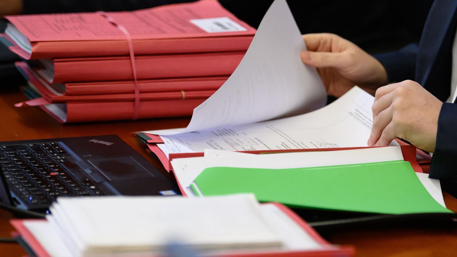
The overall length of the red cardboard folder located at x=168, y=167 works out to 33.8 centimetres.
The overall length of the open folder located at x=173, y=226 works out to 28.6 centimetres.
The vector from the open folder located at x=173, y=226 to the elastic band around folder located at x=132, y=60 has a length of 45.3 centimetres.
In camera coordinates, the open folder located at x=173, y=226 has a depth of 60.4 centimetres.
